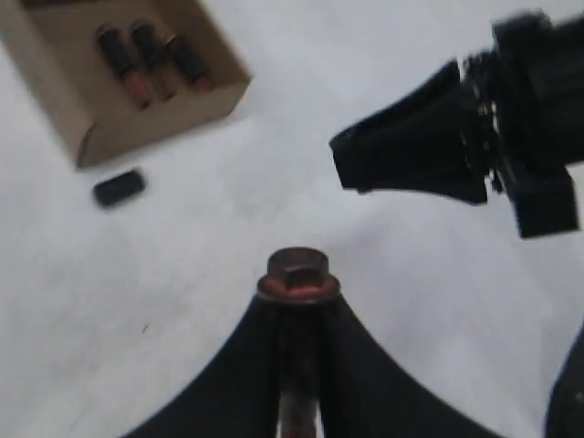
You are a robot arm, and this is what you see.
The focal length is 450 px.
In this image, the depth of the copper bolt at column 297, row 275 is roughly 10.2 centimeters.
Looking at point column 546, row 310 and point column 285, row 235, the camera sits closer to point column 285, row 235.
The scene depth at point column 186, row 405 is 6.9 centimeters.
